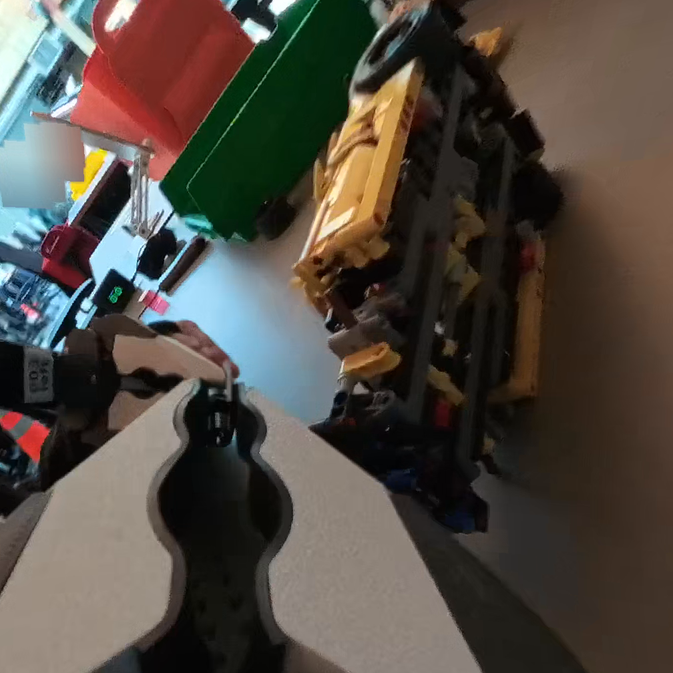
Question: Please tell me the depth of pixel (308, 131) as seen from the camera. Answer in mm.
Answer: 687 mm.

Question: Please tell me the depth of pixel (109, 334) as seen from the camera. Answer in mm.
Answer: 343 mm.

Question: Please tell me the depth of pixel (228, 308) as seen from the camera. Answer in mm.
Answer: 614 mm.

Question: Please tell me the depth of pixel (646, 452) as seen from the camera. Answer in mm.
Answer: 219 mm.

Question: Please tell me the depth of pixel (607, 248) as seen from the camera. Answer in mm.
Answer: 300 mm.

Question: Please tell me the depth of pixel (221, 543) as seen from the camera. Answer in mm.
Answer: 314 mm.

